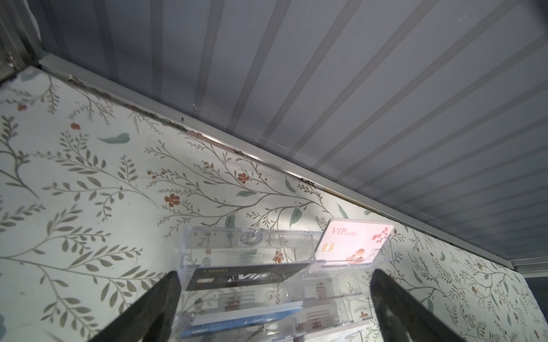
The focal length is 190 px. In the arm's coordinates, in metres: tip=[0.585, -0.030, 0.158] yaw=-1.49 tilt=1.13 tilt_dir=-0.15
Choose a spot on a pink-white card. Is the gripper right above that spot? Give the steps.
Pink-white card: at (352, 240)
Going straight down, the gripper lands at: (213, 300)
Error right in the picture ≈ 0.103 m
Error up in the picture ≈ 0.041 m
Picture right, in the arm's axes = (cos(yaw), sin(yaw)) = (cos(-1.49), sin(-1.49)) = (0.081, -0.997)
Picture up, in the arm's axes = (-sin(yaw), cos(yaw)) = (0.997, 0.081)
Move = error right × picture right + error up × picture up = 0.103 × (0.081, -0.997) + 0.041 × (0.997, 0.081) = (0.049, -0.099) m
Goal = tip + move = (0.585, -0.030) + (0.049, -0.099) = (0.634, -0.129) m
Length of the move = √(0.049² + (-0.099)²) = 0.110 m
Lined up (within 0.02 m)? 0.110 ≥ 0.02, so no
